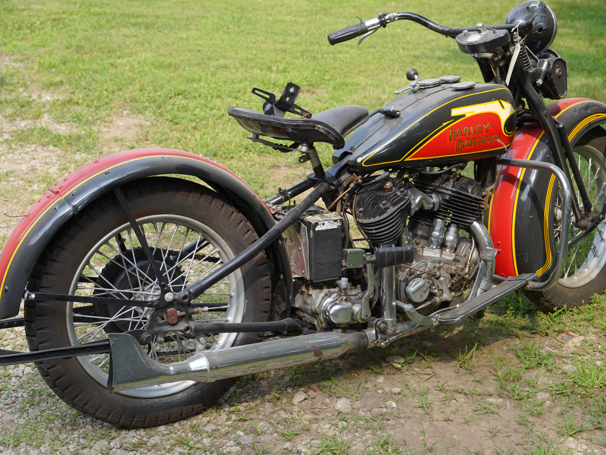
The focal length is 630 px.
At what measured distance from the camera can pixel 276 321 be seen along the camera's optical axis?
286 centimetres

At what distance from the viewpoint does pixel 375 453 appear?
2635 millimetres

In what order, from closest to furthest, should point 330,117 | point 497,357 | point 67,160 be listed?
point 330,117 → point 497,357 → point 67,160

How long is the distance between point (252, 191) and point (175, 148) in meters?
3.74

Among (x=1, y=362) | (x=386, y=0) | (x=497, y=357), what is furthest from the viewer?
(x=386, y=0)

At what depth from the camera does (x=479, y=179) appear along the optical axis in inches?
132

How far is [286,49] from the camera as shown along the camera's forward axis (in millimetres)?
10497

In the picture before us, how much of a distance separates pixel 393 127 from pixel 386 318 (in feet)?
2.92

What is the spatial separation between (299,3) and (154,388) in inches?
560

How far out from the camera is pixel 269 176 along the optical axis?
5645mm

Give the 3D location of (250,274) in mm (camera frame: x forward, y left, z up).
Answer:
(2829, 235, -214)

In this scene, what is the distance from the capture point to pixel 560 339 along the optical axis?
3559 millimetres

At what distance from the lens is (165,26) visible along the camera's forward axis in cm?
1189

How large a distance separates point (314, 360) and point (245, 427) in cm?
43

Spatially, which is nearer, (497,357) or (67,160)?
(497,357)

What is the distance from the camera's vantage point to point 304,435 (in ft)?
9.03

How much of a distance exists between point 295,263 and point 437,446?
1019 millimetres

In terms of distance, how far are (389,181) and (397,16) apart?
0.84 meters

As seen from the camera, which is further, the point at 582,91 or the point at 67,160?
the point at 582,91

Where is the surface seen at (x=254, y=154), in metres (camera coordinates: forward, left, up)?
(6.11, 0.48, 0.71)

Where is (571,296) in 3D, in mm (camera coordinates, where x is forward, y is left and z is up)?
(3745, -1613, -415)

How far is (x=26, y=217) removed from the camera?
239 cm
